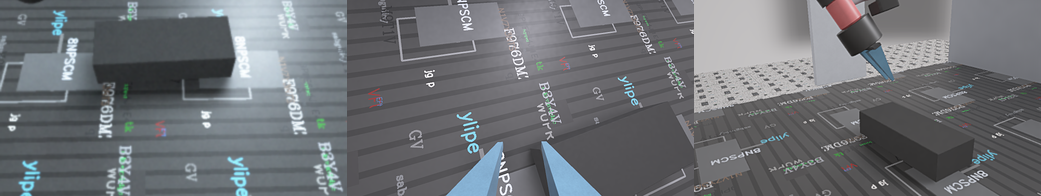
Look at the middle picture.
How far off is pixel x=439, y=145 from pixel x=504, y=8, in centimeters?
approximately 22 cm

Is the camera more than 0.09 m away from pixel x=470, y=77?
yes

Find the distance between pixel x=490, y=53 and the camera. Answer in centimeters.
approximately 23 cm

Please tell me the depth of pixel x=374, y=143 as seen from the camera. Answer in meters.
approximately 0.17 m

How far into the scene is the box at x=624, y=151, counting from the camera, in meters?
approximately 0.18 m

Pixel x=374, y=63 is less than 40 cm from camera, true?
yes

